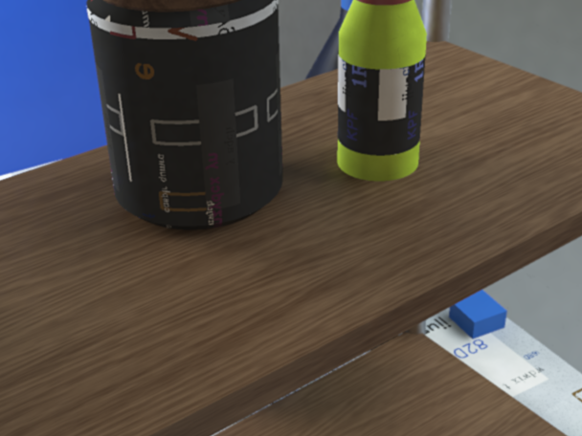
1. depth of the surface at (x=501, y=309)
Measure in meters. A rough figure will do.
0.79 m
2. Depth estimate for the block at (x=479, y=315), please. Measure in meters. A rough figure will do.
0.78 m
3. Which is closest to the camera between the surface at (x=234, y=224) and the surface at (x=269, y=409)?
the surface at (x=234, y=224)
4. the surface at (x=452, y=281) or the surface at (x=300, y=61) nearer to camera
the surface at (x=452, y=281)
